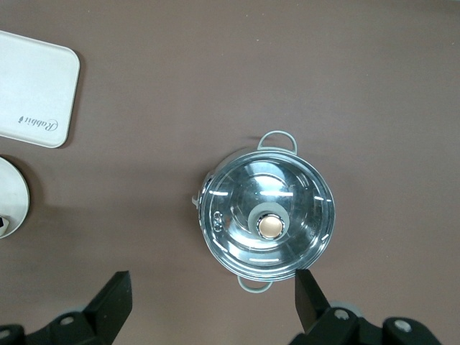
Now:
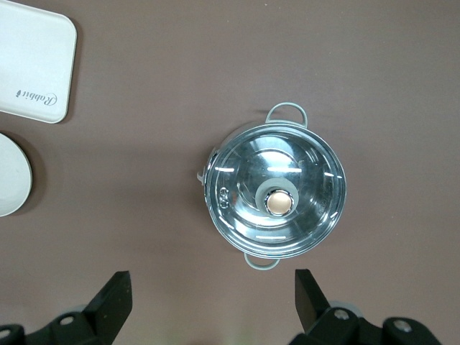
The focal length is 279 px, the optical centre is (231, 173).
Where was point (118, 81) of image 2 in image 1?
[117, 108]
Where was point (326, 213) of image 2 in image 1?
[317, 236]
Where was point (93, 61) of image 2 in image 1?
[94, 90]
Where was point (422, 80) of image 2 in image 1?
[404, 110]
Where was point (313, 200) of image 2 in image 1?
[304, 223]
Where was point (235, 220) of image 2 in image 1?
[228, 243]
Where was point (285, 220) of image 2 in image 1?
[277, 243]
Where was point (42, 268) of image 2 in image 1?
[34, 292]
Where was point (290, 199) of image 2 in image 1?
[281, 223]
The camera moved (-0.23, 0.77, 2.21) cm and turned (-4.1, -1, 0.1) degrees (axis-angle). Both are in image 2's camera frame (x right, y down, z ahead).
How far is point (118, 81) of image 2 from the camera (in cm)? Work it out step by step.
Same point in image 1: (117, 108)
Lens distortion: small
Without the rotation = (117, 108) rotated by (4.1, 1, -0.1) degrees = (120, 87)
Shift in y = 87 − 81 = 6 px, too small to triangulate
Estimated depth ≈ 58.6 cm
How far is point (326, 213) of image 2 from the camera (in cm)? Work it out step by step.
Same point in image 1: (317, 236)
Lens distortion: small
Without the rotation = (317, 236) rotated by (4.1, 1, -0.1) degrees = (321, 215)
Shift in x = 321 − 326 = -5 px, too small to triangulate
Estimated depth ≈ 50.8 cm
